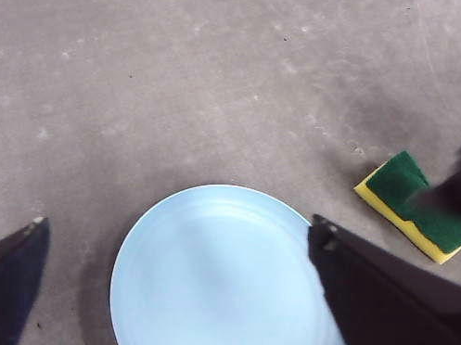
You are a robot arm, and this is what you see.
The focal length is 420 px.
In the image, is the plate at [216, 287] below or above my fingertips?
The plate at [216, 287] appears below the fingertips in the image.
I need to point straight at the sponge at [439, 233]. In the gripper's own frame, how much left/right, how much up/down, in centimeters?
You'd move 24.5 centimeters right and 14.6 centimeters down.
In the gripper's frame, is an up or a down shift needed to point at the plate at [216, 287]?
It's down.
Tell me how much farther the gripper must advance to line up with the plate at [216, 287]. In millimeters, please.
193 millimeters.
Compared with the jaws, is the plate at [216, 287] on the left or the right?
Right, as far as I can tell.
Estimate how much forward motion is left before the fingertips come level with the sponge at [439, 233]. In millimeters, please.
It's 230 millimeters.
